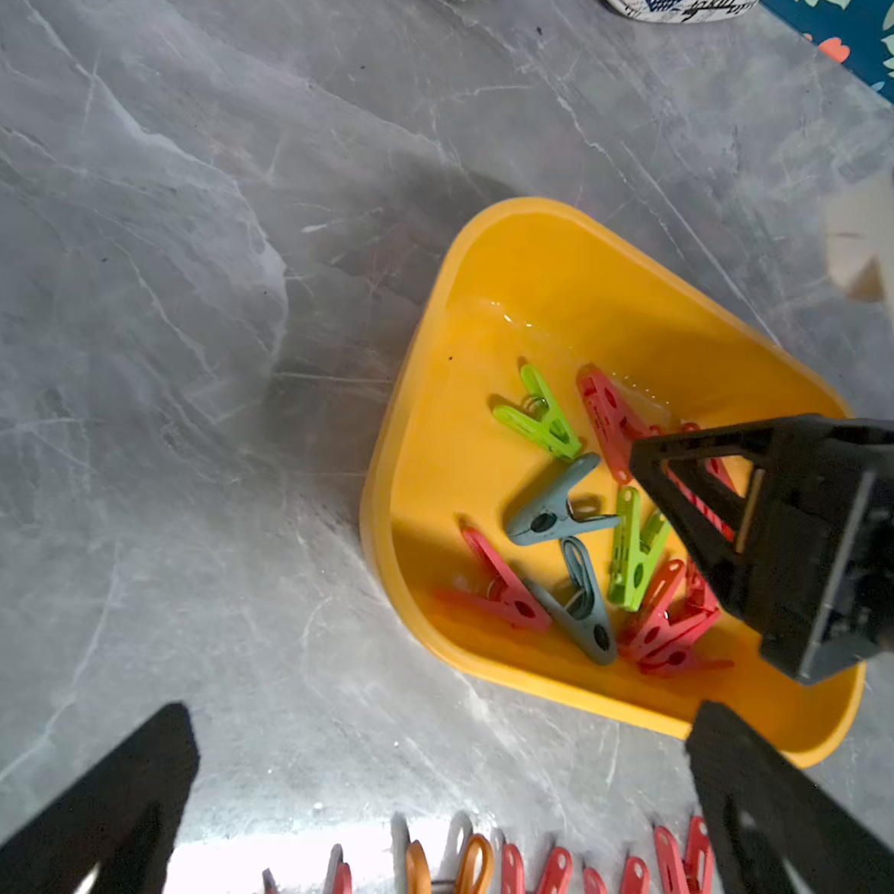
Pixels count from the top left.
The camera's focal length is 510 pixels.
the green clothespin at pixel (545,428) camera range ... 25 centimetres.
the red clothespin at pixel (504,599) lateral side relative to the gripper ... Right.
finger-to-grey-blue clothespin at pixel (545,520) gap ... 15 centimetres.
